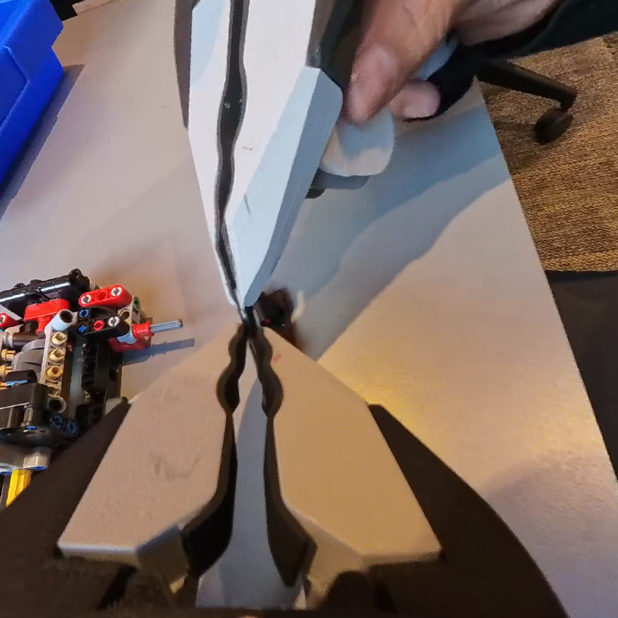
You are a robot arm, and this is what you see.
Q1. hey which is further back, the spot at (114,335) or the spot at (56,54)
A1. spot at (56,54)

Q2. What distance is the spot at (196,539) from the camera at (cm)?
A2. 6.1

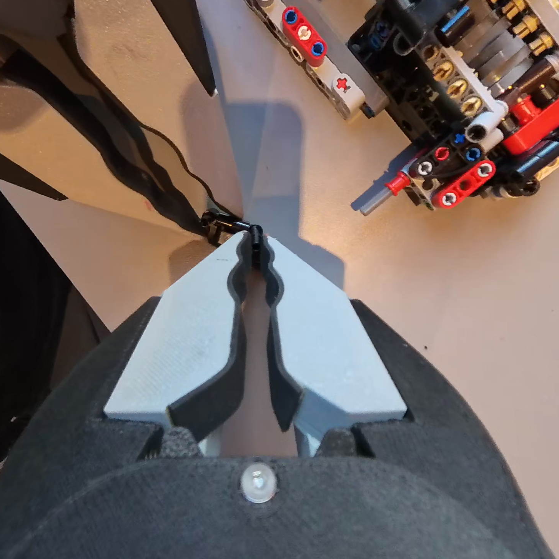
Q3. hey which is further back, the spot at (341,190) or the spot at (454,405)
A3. spot at (341,190)

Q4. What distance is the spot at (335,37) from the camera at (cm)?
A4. 13.0

